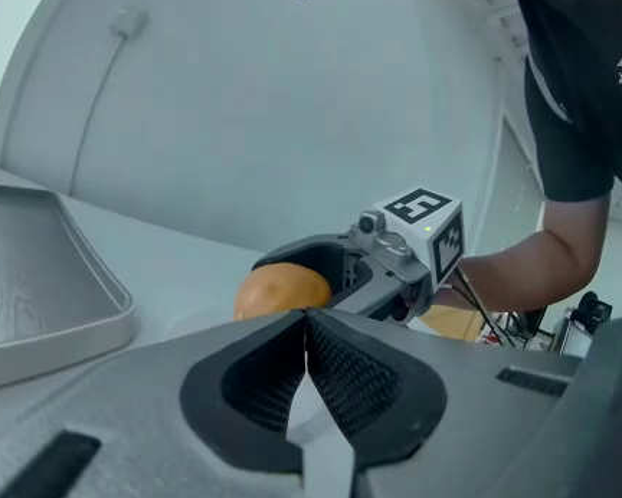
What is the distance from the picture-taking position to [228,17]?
39.1 centimetres

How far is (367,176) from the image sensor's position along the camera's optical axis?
80.3 centimetres

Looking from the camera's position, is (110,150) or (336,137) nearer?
(110,150)

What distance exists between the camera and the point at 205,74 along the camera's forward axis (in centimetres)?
43.8

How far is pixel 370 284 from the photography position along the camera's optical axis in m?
0.186

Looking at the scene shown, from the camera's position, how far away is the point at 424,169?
37.16 inches

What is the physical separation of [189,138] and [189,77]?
0.182 metres

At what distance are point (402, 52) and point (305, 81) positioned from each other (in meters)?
0.555

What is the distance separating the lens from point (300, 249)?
0.220 m

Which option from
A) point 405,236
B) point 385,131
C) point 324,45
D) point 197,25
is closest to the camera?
point 405,236

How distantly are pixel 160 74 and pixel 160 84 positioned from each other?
30 mm

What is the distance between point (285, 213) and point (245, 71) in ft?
1.543

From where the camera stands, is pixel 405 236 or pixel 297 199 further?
pixel 297 199

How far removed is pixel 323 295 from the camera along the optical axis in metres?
0.170

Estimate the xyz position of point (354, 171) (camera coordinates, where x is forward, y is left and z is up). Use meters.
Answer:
(0.770, -0.168, 0.283)

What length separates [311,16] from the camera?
1.612 ft

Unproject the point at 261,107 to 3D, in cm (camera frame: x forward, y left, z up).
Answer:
(54.7, 14.7, 42.1)
